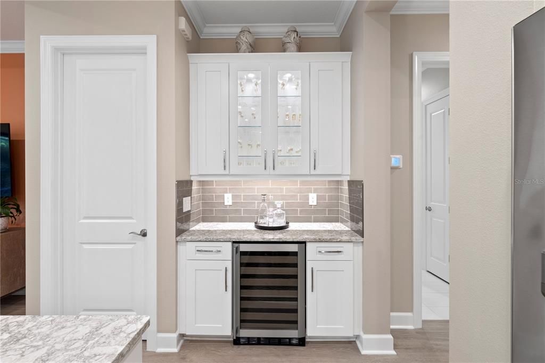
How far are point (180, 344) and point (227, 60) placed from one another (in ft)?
8.28

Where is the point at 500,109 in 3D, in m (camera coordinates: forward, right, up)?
(0.89, 0.64, 0.20)

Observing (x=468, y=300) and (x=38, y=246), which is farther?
(x=38, y=246)

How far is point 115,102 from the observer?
2658 mm

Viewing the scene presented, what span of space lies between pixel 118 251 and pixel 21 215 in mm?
1900

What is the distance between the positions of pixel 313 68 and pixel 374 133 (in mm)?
857

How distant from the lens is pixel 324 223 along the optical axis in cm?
329

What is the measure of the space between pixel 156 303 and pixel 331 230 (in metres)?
1.63

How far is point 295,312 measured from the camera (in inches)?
104

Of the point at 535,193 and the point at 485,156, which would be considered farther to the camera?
the point at 485,156

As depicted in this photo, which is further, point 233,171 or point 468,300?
point 233,171

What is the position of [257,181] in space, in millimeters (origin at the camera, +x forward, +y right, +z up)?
(3344, -160, -3)

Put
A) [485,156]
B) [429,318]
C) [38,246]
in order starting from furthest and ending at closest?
[429,318] > [38,246] > [485,156]

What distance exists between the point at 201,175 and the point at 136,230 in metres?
0.74

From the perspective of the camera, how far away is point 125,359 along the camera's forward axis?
3.00 feet

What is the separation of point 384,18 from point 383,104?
0.68m

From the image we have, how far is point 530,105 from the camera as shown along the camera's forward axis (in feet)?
2.44

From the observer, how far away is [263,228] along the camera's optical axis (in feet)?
9.64

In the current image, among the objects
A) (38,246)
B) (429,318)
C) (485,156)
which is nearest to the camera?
(485,156)

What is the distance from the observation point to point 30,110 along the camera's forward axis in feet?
8.47

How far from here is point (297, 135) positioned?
2953 mm

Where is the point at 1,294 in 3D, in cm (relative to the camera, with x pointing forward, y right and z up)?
(322, -274, -115)

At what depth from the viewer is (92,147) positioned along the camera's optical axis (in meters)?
2.66
